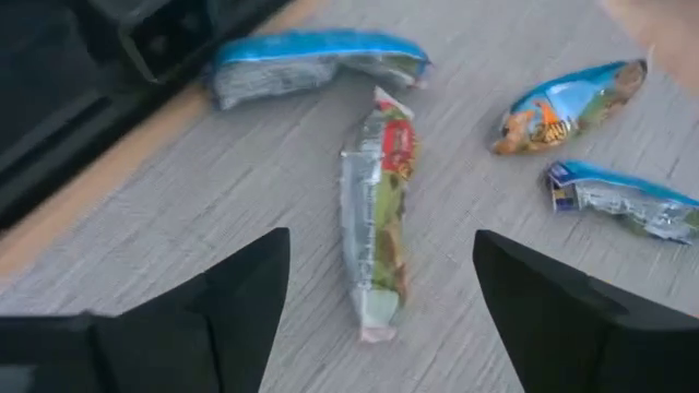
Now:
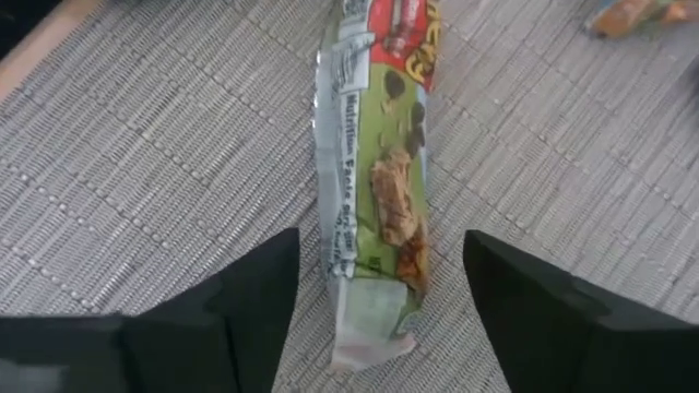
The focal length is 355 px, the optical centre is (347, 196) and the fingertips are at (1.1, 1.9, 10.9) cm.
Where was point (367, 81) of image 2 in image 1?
[380, 179]
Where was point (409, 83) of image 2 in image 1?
[400, 180]
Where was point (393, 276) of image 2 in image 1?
[392, 289]
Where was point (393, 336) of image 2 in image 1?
[390, 324]
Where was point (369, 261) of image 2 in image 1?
[379, 280]
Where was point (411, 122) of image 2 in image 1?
[400, 201]
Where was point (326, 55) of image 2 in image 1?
[349, 155]
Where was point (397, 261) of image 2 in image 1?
[394, 280]
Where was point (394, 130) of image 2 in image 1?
[393, 206]
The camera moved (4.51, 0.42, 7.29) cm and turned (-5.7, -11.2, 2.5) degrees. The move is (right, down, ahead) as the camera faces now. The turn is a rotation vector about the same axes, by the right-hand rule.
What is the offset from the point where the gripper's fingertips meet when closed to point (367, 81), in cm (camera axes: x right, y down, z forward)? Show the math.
Match in image 1: (380, 179)
Lens distortion: small
With the camera's turn undone = (380, 179) rotated by (5.7, 11.2, -2.5) degrees = (451, 139)
Disparity in x = 451 - 367 = 84 px
Pixels from centre = 451 - 347 = 104 px
Depth = (focal length × move right - pixels from centre × move ahead) / disparity = (355 × 4.51 - 104 × 7.29) / 84 = (1601.05 - 758.16) / 84 = 842.89 / 84 = 10.0 cm
Right of the camera = (x - centre x) × depth / focal length = (367 - 347) × 10.0 / 355 = 0.6 cm
Down from the camera = (y - centre y) × depth / focal length = (81 - 196) × 10.0 / 355 = -3.2 cm
From the fingertips = (right, down, depth) - fingertips = (0.6, -3.2, 10.0) - (1.1, 1.9, 10.9) = (-0.5, -5.1, -0.9) cm
Would closing now pinch that exact spot? no
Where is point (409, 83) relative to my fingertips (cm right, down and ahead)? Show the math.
Match in image 1: (400, 180)
Lens distortion: small
With the camera's turn undone = (400, 180) rotated by (5.7, 11.2, -2.5) degrees = (473, 138)
Disparity in x = 473 - 409 = 64 px
Pixels from centre = 473 - 347 = 126 px
Depth = (focal length × move right - pixels from centre × move ahead) / disparity = (355 × 4.51 - 126 × 7.29) / 64 = (1601.05 - 918.54) / 64 = 682.51 / 64 = 10.7 cm
Right of the camera = (x - centre x) × depth / focal length = (409 - 347) × 10.7 / 355 = 1.9 cm
Down from the camera = (y - centre y) × depth / focal length = (83 - 196) × 10.7 / 355 = -3.4 cm
From the fingertips = (right, down, depth) - fingertips = (1.9, -3.4, 10.7) - (1.1, 1.9, 10.9) = (0.8, -5.3, -0.2) cm
Would closing now pinch that exact spot? no
